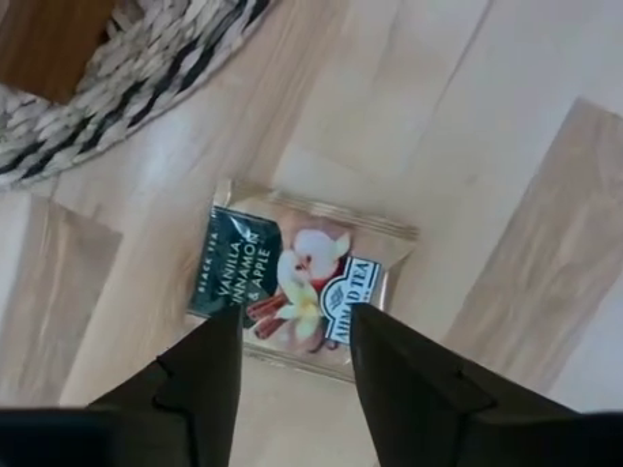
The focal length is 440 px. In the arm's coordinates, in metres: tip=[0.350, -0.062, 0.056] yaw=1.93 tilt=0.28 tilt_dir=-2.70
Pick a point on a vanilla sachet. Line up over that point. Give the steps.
Vanilla sachet: pixel (295, 283)
Going straight down, the gripper lands at: (289, 287)
Error right in the image: about 0.003 m
Error up in the image: about 0.001 m
Image right, in the arm's axes = (cos(yaw), sin(yaw)) = (cos(1.93), sin(1.93)) = (-0.352, 0.936)
Image up, in the arm's axes = (-sin(yaw), cos(yaw)) = (-0.936, -0.352)
Move = error right * image right + error up * image up = 0.003 * (-0.352, 0.936) + 0.001 * (-0.936, -0.352) = (-0.002, 0.002) m
Target = tip + move = (0.350, -0.062) + (-0.002, 0.002) = (0.348, -0.060) m
Length of the move = sqrt((-0.002)^2 + 0.002^2) = 0.003 m
Already lined up (within 0.02 m)? 0.003 < 0.02, so yes
